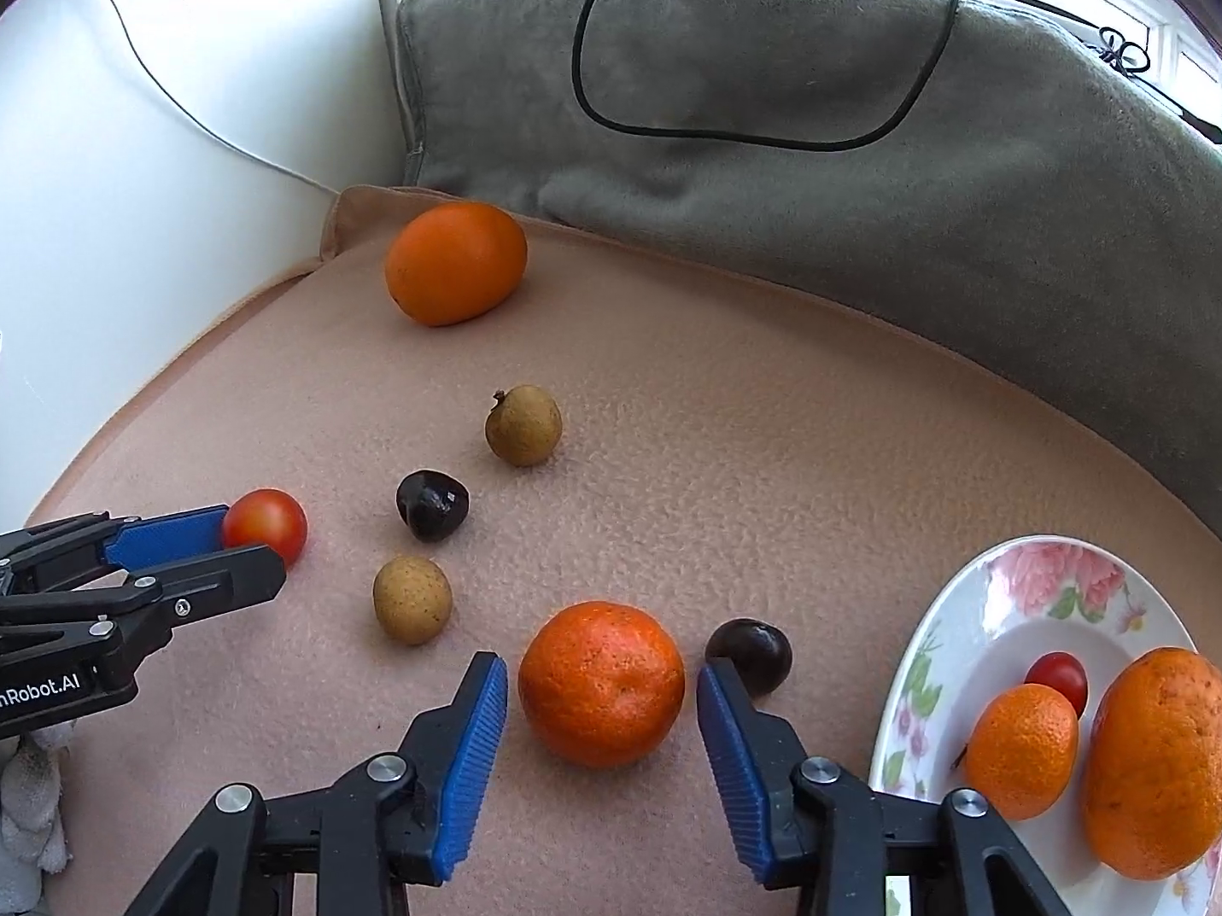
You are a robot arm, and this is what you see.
A person stands in front of the camera, facing it. Which of their hands, left or right, is farther from the small mandarin at 1020,749?
right
If the dark cherry at 751,655 is tapped gently on its left side as the camera sees it, so it shifts a bit, are the small mandarin at 1020,749 and the dark cherry at 751,655 further apart or closer together afterwards?
closer together
To tow the plate at 1012,586 closer to the centre of the photo, which side of it should the rope be tied to, right or left?
left
If you swept your eyes up from the bottom edge of the picture, which of the large orange at 457,264 or the small mandarin at 1020,749 would you come to first?
the small mandarin
